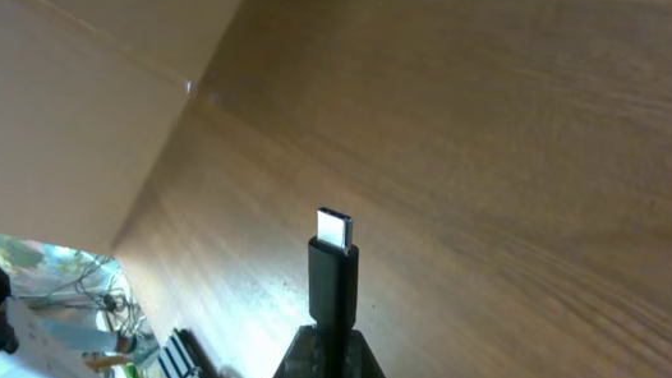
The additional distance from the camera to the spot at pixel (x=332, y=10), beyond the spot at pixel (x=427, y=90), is 16.2 cm.
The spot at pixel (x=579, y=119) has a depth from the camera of 36.9 cm.
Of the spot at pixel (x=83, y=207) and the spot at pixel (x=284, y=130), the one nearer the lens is the spot at pixel (x=284, y=130).
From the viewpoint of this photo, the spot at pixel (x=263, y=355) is 51.3 cm away.
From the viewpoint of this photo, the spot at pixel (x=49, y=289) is 226.6 cm away.
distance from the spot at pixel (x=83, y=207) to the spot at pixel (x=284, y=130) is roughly 50.2 cm
